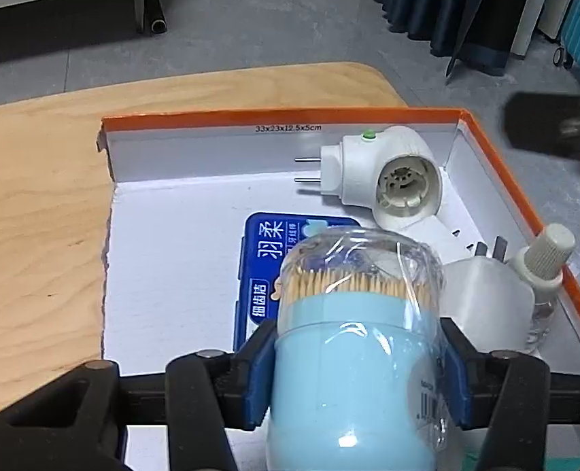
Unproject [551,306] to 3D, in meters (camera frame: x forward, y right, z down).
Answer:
(0.226, 0.128, 0.037)

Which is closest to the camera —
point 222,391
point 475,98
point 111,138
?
point 222,391

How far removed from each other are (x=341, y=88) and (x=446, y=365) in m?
0.322

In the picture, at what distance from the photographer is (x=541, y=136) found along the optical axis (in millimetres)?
137

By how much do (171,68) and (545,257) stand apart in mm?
1064

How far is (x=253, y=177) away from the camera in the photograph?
0.316 m

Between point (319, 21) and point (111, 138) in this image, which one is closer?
point (111, 138)

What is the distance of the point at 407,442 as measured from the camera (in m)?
0.108

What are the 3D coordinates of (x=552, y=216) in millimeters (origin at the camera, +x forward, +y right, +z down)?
(898, 509, -35)

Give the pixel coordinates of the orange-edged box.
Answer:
(525, 194)

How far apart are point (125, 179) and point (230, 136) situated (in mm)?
72

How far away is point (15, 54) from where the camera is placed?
44.53 inches

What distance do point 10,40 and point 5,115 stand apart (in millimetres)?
1086

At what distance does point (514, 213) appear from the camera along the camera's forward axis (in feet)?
0.941

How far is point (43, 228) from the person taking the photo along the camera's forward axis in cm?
28.1

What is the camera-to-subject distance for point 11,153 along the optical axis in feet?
1.057

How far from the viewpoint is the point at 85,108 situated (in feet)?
1.176

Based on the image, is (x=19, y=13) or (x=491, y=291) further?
(x=19, y=13)
